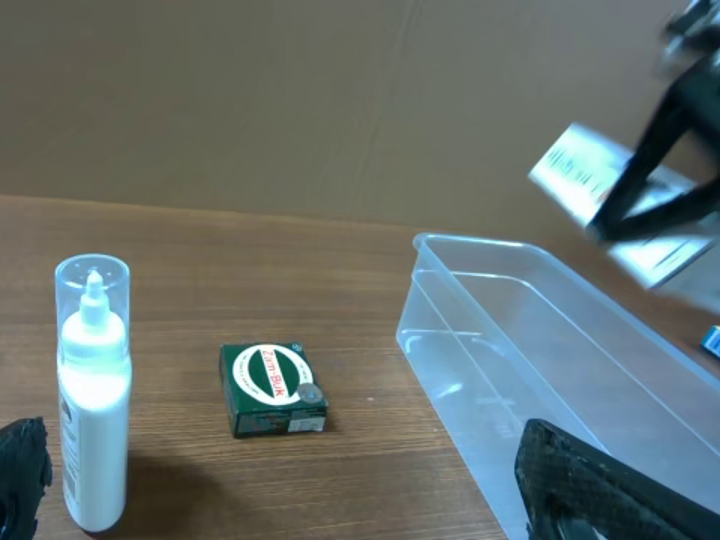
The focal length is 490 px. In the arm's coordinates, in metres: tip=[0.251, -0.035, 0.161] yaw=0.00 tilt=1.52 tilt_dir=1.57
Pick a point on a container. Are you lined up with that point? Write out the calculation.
Container: pixel (650, 417)
Where the gripper would land if it went straight down: below the image
Offset right in the image ≈ 0.265 m
Offset up in the image ≈ 0.174 m
Image right, in the arm's axes = (cos(yaw), sin(yaw)) = (cos(0.00), sin(0.00)) = (1.000, 0.000)
Image up, in the arm's axes = (-sin(yaw), cos(yaw)) = (0.000, 1.000)
Move = offset right · image right + offset up · image up = 0.265 · (1.000, 0.000) + 0.174 · (0.000, 1.000) = (0.265, 0.174) m
Target = tip + move = (0.251, -0.035) + (0.265, 0.174) = (0.516, 0.139) m
Distance to move = √(0.265² + 0.174²) = 0.317 m
Lined up (within 0.02 m)? 0.317 ≥ 0.02, so no
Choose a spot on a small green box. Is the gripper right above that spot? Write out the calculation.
Small green box: pixel (276, 402)
Where the gripper would land if it went straight down: below the image
Offset right in the image ≈ 0.009 m
Offset up in the image ≈ 0.169 m
Image right, in the arm's axes = (cos(yaw), sin(yaw)) = (cos(0.00), sin(0.00)) = (1.000, 0.000)
Image up, in the arm's axes = (-sin(yaw), cos(yaw)) = (0.000, 1.000)
Move = offset right · image right + offset up · image up = 0.009 · (1.000, 0.000) + 0.169 · (0.000, 1.000) = (0.009, 0.169) m
Target = tip + move = (0.251, -0.035) + (0.009, 0.169) = (0.260, 0.134) m
Distance to move = √(0.009² + 0.169²) = 0.169 m
Lined up (within 0.02 m)? 0.169 ≥ 0.02, so no
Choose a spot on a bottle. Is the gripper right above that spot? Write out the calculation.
Bottle: pixel (93, 278)
Where the gripper would land if it went straight down: below the image
Offset right in the image ≈ -0.078 m
Offset up in the image ≈ 0.109 m
Image right, in the arm's axes = (cos(yaw), sin(yaw)) = (cos(0.00), sin(0.00)) = (1.000, 0.000)
Image up, in the arm's axes = (-sin(yaw), cos(yaw)) = (0.000, 1.000)
Move = offset right · image right + offset up · image up = -0.078 · (1.000, 0.000) + 0.109 · (0.000, 1.000) = (-0.078, 0.109) m
Target = tip + move = (0.251, -0.035) + (-0.078, 0.109) = (0.173, 0.074) m
Distance to move = √((-0.078)² + 0.109²) = 0.134 m
Lined up (within 0.02 m)? 0.134 ≥ 0.02, so no
